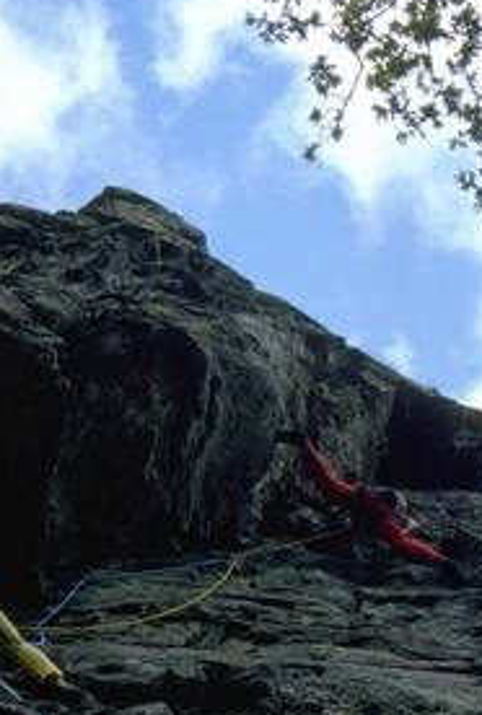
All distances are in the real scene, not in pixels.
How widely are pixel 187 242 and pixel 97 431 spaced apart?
5.36 m

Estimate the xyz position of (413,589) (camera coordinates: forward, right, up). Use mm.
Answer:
(12461, 1908, -2568)

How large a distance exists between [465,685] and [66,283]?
23.1ft

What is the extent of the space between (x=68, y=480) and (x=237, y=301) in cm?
418

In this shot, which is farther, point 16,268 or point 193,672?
point 16,268

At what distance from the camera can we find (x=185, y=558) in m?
12.4

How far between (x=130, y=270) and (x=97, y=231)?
1157mm

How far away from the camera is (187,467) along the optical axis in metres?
12.5

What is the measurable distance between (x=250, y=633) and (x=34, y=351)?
335cm

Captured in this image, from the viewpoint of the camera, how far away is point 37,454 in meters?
11.1

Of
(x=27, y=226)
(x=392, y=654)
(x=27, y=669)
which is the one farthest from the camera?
(x=27, y=226)

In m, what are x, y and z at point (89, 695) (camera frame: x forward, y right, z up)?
(8.37, -1.13, -2.50)

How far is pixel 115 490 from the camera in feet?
39.4

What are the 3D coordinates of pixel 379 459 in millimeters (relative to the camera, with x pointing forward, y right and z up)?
(17319, 2104, -1552)

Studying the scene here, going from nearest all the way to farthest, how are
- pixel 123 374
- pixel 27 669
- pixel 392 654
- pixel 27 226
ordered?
pixel 27 669
pixel 392 654
pixel 123 374
pixel 27 226

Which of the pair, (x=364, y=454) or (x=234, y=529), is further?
(x=364, y=454)

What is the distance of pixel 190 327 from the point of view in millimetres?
12787

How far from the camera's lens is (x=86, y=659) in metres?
9.15

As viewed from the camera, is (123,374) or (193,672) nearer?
(193,672)

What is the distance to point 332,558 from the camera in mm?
13424

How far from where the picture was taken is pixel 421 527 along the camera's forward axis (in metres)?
14.3

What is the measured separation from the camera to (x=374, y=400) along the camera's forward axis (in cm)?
1678

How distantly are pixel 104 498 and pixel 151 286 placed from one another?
3346 mm
